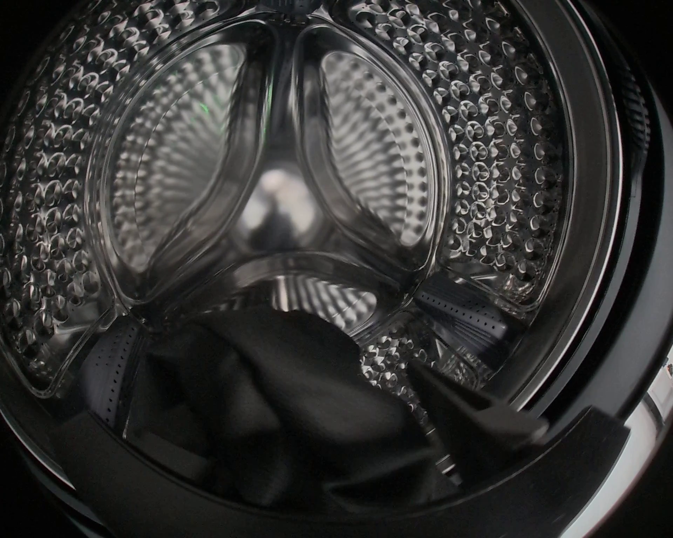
the drum @ 279,202 depth: 174 mm.
nearer to lens (the spot at pixel 268,136 / the spot at pixel 214,233): The spot at pixel 268,136.
depth at the spot at pixel 348,260: 230 mm.
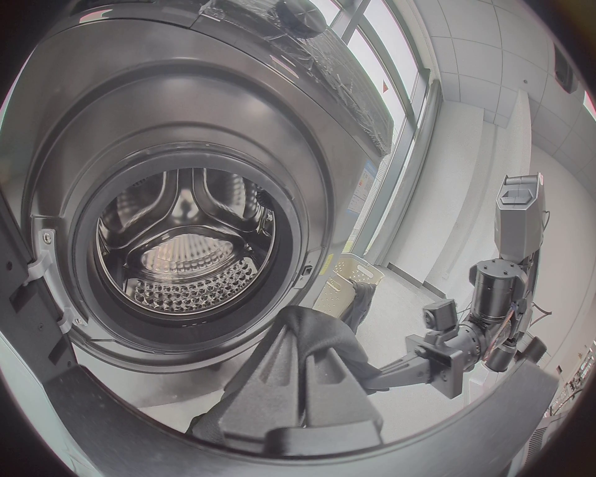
the spot at pixel 433,273 depth: 1886 mm.
nearer to lens (the drum @ 180,248 / the spot at pixel 248,305): The spot at pixel 248,305.
depth at the spot at pixel 395,288: 1622 mm.
